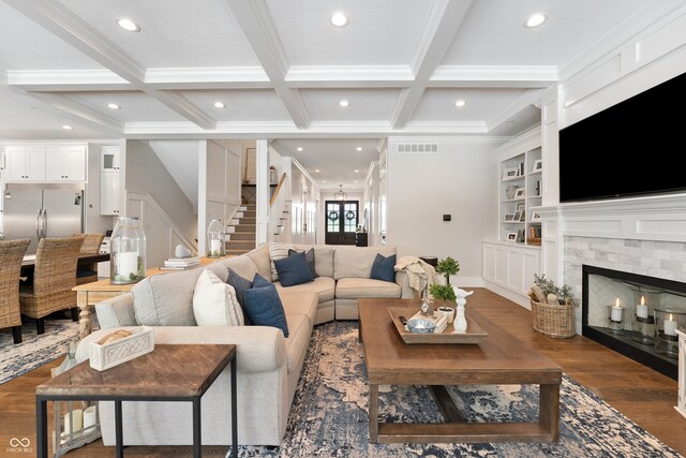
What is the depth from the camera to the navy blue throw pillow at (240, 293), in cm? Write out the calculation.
Edges: (228, 268), (251, 321)
True span across the line of sight ~ 37.5 cm
Apparent span = sqrt((251 - 228)**2 + (321 - 268)**2) = 58 px
Focal length ~ 310 px
Depth = focal length * true span / apparent span = 310 * 37.5 / 58 = 200.4 cm
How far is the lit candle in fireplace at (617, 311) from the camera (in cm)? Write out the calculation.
Edges: (616, 297), (616, 323)
True span across the line of sight ~ 24.9 cm
Apparent span = 323 - 297 = 26 px
Depth = focal length * true span / apparent span = 310 * 24.9 / 26 = 296.9 cm
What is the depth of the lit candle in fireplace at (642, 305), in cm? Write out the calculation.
Edges: (641, 295), (641, 318)
True span across the line of sight ~ 21.4 cm
Apparent span = 318 - 295 = 23 px
Depth = focal length * true span / apparent span = 310 * 21.4 / 23 = 288.4 cm
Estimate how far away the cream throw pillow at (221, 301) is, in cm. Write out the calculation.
Edges: (207, 269), (207, 326)
True span across the line of sight ~ 31.0 cm
Apparent span = 326 - 269 = 57 px
Depth = focal length * true span / apparent span = 310 * 31.0 / 57 = 168.6 cm
